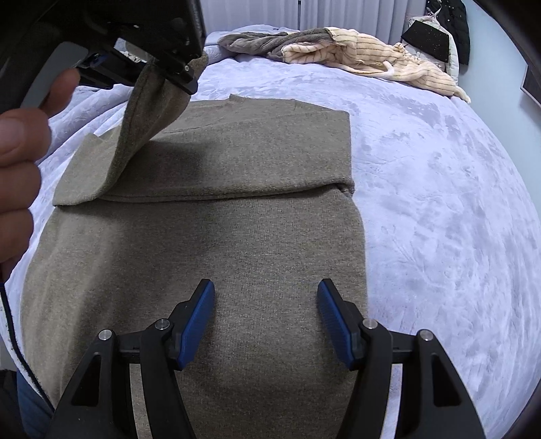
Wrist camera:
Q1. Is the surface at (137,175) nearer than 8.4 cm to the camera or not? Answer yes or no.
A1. No

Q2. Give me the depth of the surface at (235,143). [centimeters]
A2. 21.7 cm

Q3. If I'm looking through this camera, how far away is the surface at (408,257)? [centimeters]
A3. 13.8 cm

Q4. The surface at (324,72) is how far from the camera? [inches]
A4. 12.4 in

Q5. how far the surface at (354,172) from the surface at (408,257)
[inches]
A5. 4.0 in

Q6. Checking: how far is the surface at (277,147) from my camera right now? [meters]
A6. 0.206 m

